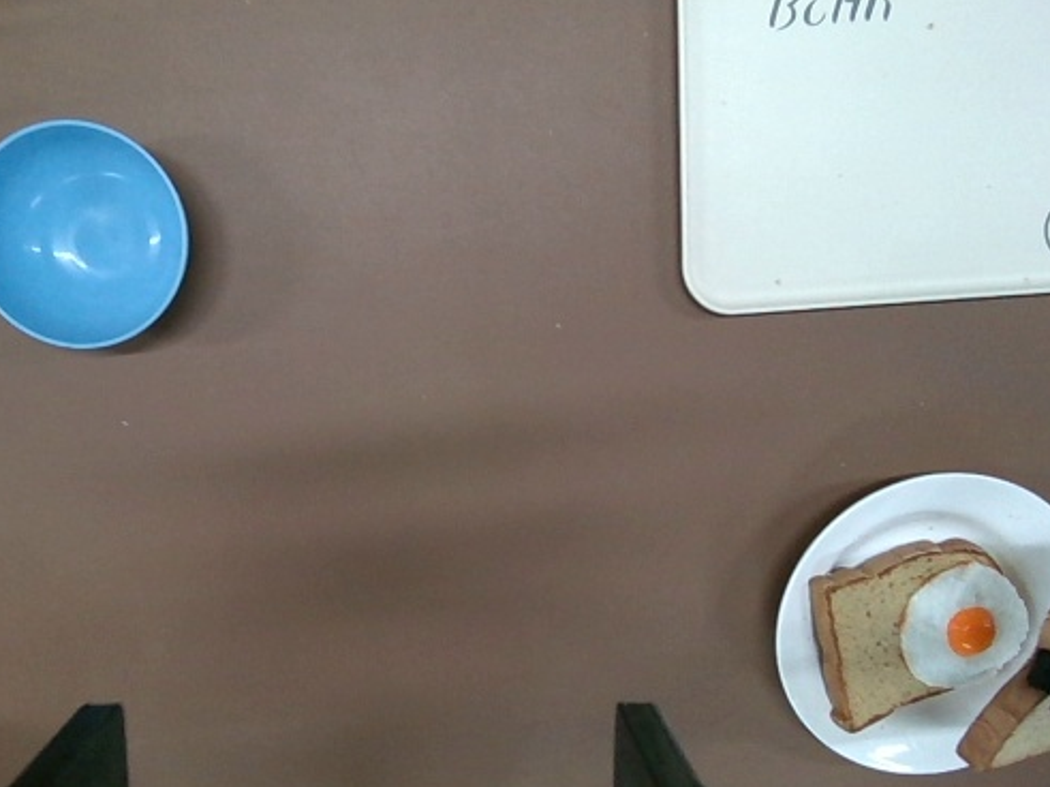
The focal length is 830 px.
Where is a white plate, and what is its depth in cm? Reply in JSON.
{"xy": [1029, 537], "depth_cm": 56.0}
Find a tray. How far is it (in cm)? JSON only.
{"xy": [892, 43], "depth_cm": 52.0}
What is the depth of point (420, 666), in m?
0.594
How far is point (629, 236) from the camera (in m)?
0.543
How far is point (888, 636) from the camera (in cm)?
55.8
